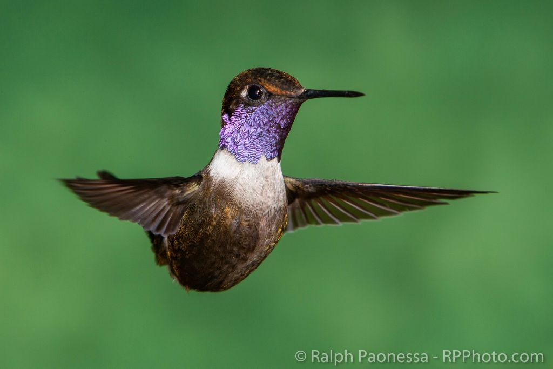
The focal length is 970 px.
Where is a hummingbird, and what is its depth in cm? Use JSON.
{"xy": [247, 190], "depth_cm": 26.2}
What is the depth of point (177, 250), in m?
0.274
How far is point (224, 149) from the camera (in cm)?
26.6
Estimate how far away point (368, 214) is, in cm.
33.1
